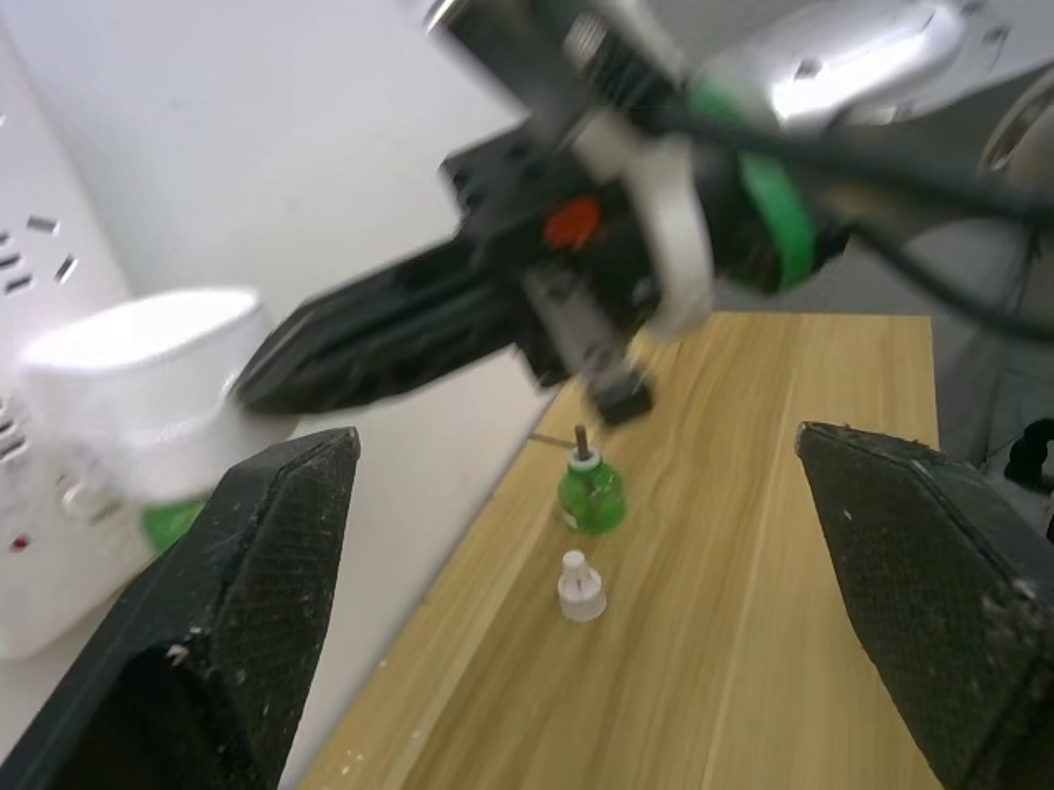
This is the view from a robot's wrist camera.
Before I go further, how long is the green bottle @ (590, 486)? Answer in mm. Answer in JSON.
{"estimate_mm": 75}
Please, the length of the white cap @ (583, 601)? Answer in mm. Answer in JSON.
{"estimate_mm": 40}
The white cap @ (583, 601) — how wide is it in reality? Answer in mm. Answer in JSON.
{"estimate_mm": 26}
